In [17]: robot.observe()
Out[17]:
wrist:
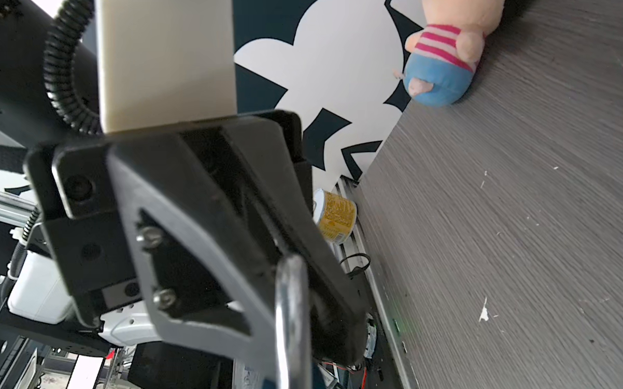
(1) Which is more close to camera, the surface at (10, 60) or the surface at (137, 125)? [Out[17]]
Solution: The surface at (137, 125).
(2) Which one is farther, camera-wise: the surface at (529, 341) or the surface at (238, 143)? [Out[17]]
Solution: The surface at (529, 341).
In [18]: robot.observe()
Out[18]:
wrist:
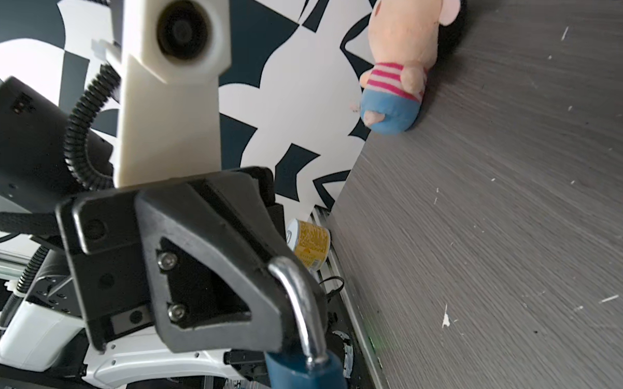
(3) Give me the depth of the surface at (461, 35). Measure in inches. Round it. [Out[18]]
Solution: 17in.
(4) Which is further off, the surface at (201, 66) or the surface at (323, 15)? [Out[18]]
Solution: The surface at (323, 15).
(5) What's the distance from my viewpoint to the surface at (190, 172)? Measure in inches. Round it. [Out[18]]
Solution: 6in.
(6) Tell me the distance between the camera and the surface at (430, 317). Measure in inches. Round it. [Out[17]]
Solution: 14in.
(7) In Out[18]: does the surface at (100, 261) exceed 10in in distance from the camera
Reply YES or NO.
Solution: NO.
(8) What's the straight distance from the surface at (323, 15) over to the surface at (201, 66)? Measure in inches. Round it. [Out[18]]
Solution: 19in.
